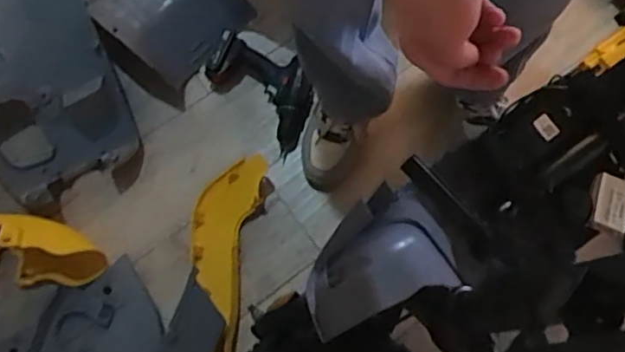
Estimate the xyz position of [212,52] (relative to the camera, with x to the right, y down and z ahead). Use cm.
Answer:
(-19.5, -24.3, 119.6)

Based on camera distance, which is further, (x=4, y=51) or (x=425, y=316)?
(x=4, y=51)

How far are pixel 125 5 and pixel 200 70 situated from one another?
0.188 m

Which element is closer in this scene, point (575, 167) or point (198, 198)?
point (575, 167)

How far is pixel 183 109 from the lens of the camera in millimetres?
1218

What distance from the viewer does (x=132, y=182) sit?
3.841 feet

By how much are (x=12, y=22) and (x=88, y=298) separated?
0.561m

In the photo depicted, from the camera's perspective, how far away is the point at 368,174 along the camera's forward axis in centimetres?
117.7

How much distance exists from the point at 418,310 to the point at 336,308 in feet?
0.256

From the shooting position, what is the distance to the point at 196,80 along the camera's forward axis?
1.228 m

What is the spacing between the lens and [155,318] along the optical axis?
3.513ft

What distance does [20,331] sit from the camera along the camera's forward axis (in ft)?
3.543

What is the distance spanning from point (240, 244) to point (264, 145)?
7.80 inches

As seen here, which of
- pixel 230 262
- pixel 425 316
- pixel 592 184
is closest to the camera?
pixel 425 316

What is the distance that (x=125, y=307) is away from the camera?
1096 mm

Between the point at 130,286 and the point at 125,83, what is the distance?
37.5 centimetres

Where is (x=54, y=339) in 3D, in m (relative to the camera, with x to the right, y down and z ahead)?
(-0.433, 0.273, 1.075)

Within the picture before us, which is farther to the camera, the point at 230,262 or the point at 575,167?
the point at 230,262

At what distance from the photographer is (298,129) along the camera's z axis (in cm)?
118.2

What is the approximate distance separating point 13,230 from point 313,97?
1.877 feet

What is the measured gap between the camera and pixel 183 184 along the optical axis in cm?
117.5

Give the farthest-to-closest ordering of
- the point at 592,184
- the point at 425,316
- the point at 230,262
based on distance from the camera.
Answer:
the point at 230,262 > the point at 592,184 > the point at 425,316

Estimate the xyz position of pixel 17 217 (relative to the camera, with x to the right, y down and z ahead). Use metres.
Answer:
(-0.505, 0.069, 1.088)
